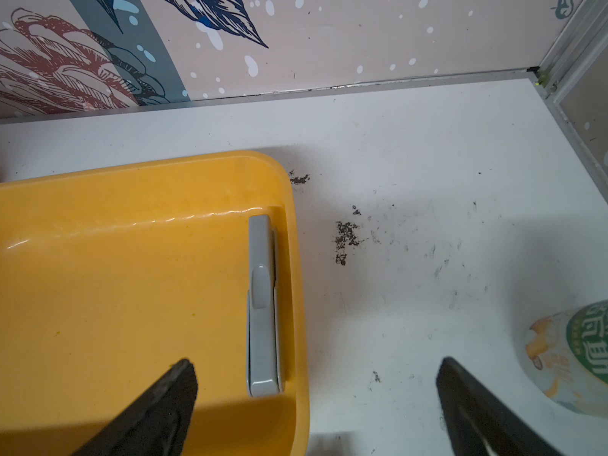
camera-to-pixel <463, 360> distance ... 21.2 centimeters
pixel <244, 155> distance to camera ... 24.2 centimeters
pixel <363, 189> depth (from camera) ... 29.6 centimeters
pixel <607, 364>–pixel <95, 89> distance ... 63.3 centimeters
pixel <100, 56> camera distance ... 37.7 centimeters
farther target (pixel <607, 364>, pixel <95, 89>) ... pixel <95, 89>
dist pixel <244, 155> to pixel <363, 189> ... 13.9 centimeters
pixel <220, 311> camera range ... 24.9 centimeters
